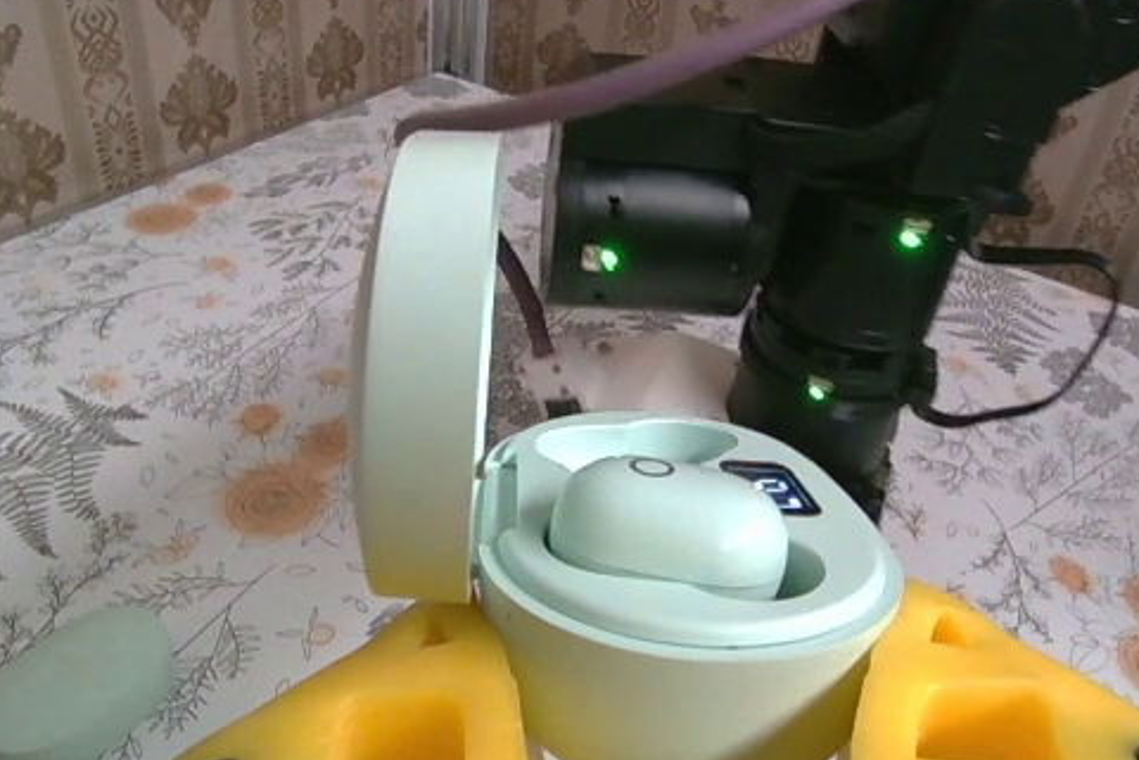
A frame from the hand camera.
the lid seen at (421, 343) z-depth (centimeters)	8
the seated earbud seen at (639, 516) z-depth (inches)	3
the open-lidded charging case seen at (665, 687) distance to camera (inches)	3
